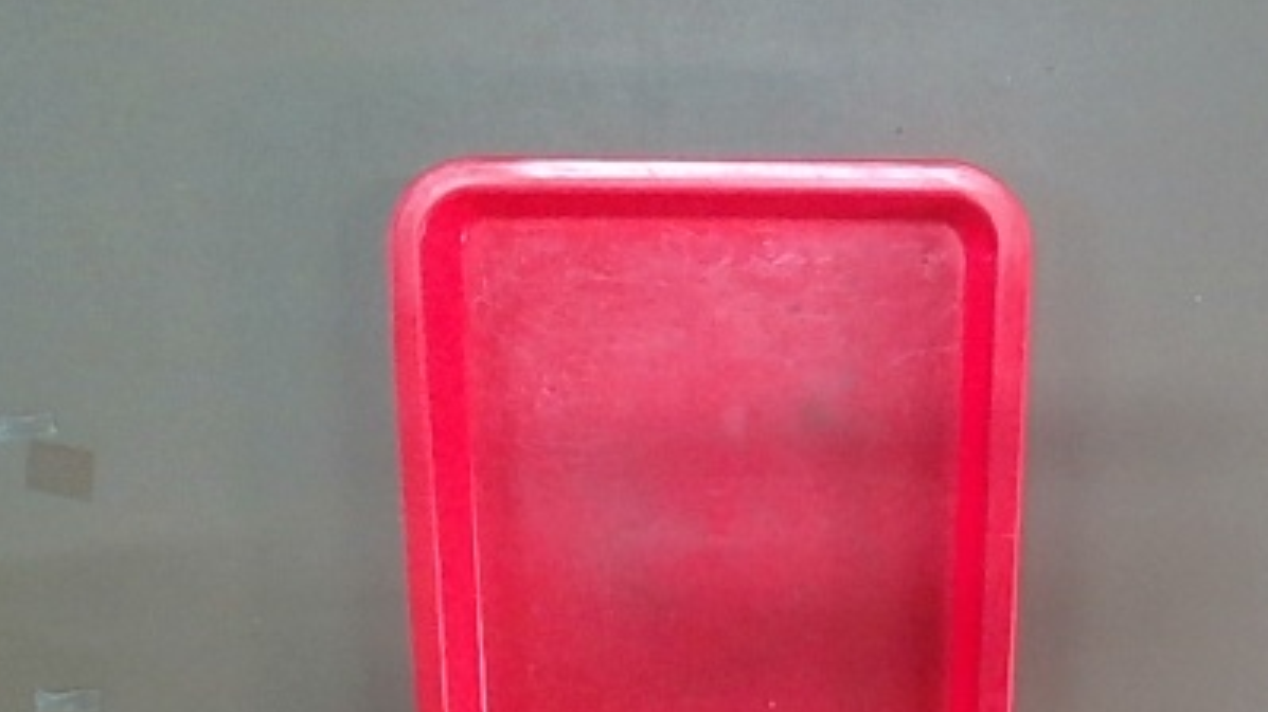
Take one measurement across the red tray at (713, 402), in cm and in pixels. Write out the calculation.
Physical span ≈ 26.1 cm
Edges: (408, 530), (1015, 530)
Apparent span = 1015 - 408 = 607 px
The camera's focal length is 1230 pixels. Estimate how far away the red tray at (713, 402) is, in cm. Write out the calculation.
Depth = focal length · physical span / apparent span = 1230 · 26.1 / 607 = 52.9 cm
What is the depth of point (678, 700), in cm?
57.6
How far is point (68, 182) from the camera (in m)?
0.524
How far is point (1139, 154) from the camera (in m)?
0.526
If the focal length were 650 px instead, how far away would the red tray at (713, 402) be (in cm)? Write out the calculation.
Depth = focal length · physical span / apparent span = 650 · 26.1 / 607 = 27.9 cm
